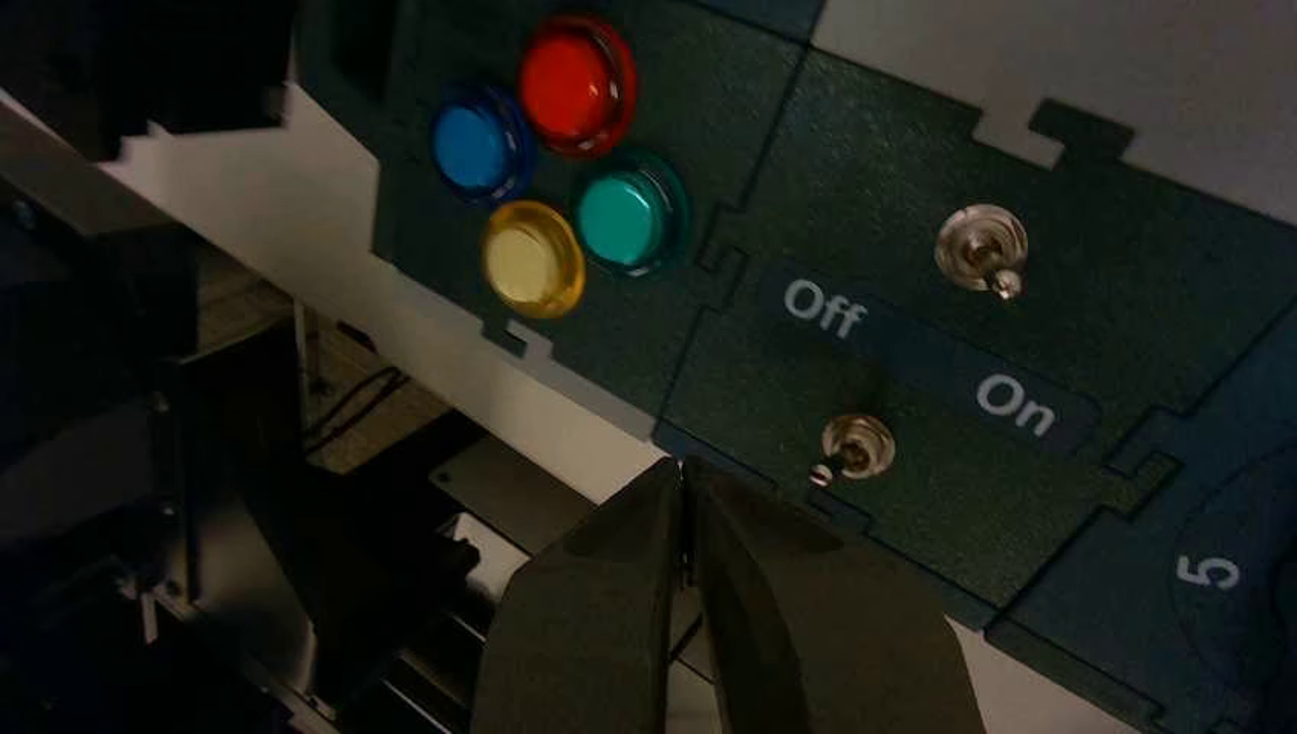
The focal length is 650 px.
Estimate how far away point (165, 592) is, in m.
0.327
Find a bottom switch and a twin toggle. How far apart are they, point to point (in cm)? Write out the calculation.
Bottom switch: pixel (857, 448), depth ≈ 15.7 cm
Twin toggle: pixel (982, 248), depth ≈ 13.3 cm
Difference in the image plane ≈ 4.8 cm
Depth difference = 15.7 − 13.3 = 2.4 cm
Total distance = √(difference in the image plane² + depth difference²) = √(4.8² + 2.4²) = 5.4 cm
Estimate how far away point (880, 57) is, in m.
0.130
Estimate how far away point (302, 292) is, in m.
0.376
